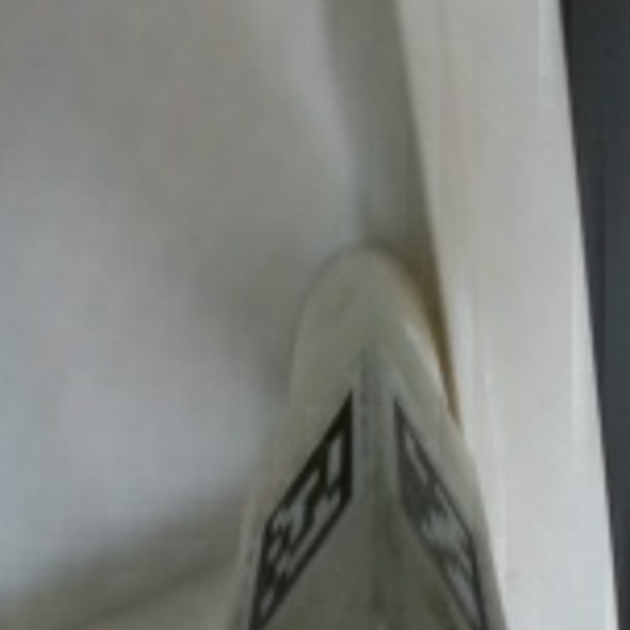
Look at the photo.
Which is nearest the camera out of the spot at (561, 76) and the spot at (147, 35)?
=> The spot at (561, 76)
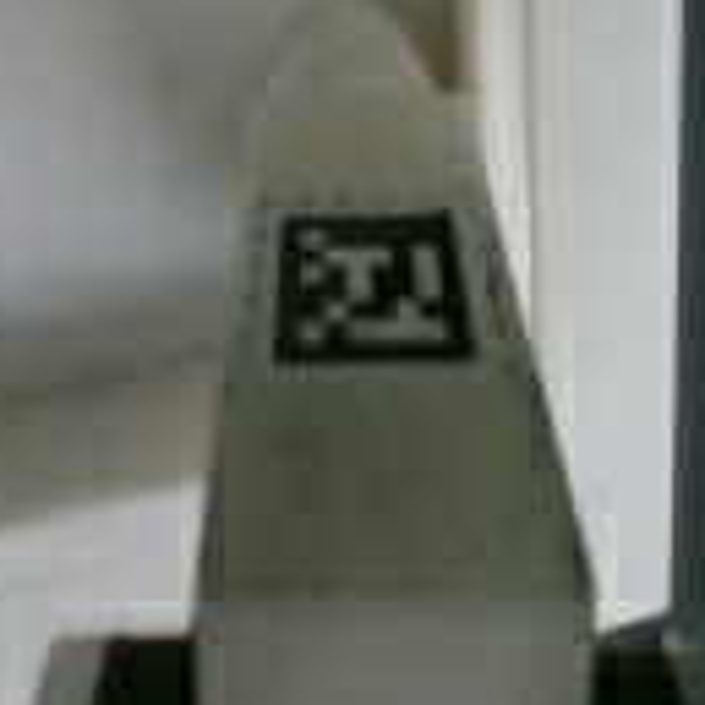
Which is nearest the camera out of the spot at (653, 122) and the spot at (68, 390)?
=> The spot at (653, 122)
